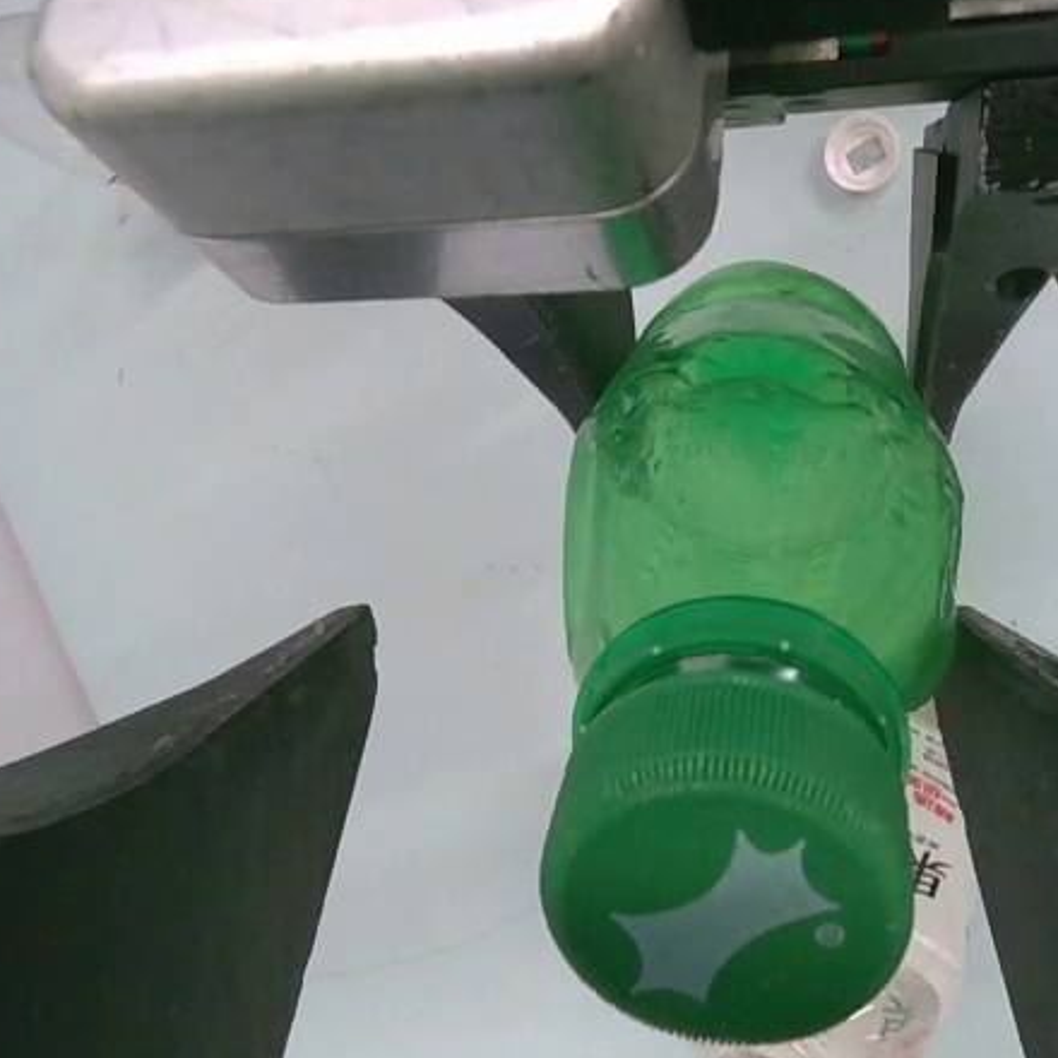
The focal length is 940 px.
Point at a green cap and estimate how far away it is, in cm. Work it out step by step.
Pixel: (727, 862)
Opposite edges: (544, 856), (907, 856)
Apparent span = 907 - 544 = 363 px
True span: about 3.2 cm
Depth = focal length * true span / apparent span = 940 * 3.2 / 363 = 8.3 cm
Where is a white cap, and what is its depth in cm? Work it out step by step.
Pixel: (864, 140)
Opposite edges: (825, 152), (898, 152)
Apparent span = 898 - 825 = 73 px
True span: about 3.0 cm
Depth = focal length * true span / apparent span = 940 * 3.0 / 73 = 38.6 cm
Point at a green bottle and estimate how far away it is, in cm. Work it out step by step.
Pixel: (763, 520)
Opposite edges: (569, 640), (944, 666)
Apparent span = sqrt((944 - 569)^2 + (666 - 640)^2) = 376 px
True span: about 4.8 cm
Depth = focal length * true span / apparent span = 940 * 4.8 / 376 = 12.0 cm
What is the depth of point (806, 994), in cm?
8.2
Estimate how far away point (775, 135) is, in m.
0.41
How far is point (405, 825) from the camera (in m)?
0.58
